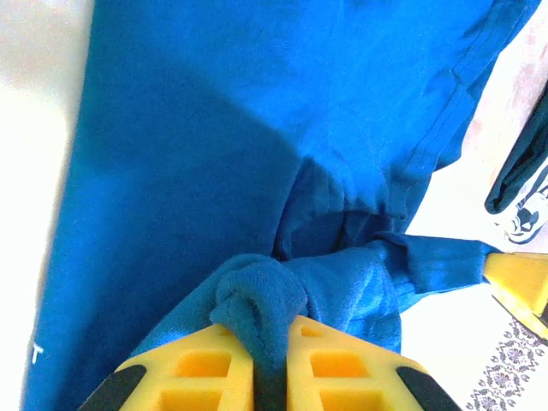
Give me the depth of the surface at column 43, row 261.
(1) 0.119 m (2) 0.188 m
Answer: 1
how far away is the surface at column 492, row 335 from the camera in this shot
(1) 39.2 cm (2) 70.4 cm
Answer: 2
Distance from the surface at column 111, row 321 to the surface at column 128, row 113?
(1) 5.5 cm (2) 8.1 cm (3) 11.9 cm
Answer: 2
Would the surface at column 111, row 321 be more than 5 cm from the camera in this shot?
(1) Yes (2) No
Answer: 1
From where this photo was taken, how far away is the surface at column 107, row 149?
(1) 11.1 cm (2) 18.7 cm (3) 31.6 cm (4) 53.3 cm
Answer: 1
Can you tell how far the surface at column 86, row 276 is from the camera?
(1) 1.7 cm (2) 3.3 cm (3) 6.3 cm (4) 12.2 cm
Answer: 4
